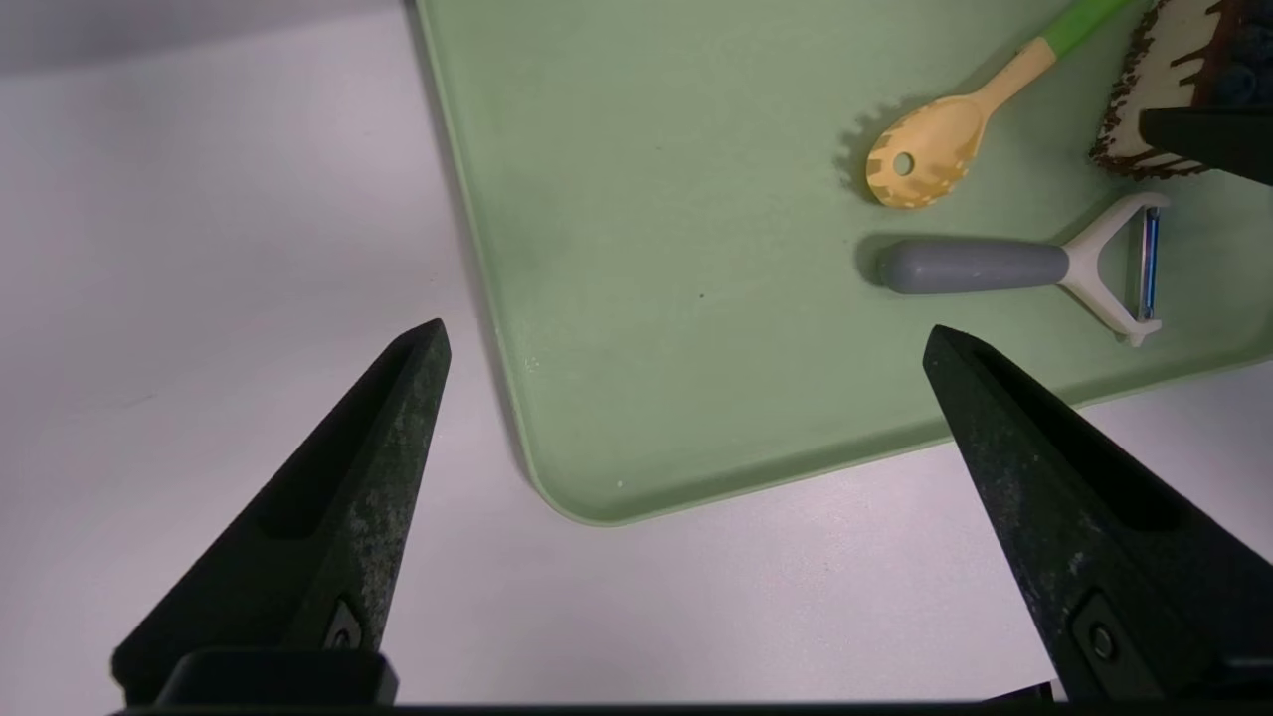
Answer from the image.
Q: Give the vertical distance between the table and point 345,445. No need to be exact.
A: 18 centimetres
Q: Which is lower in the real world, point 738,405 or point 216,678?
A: point 738,405
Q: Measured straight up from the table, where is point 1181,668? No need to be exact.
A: 22 centimetres
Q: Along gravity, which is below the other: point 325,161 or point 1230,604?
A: point 325,161
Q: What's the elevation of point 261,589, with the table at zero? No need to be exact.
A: 21 centimetres
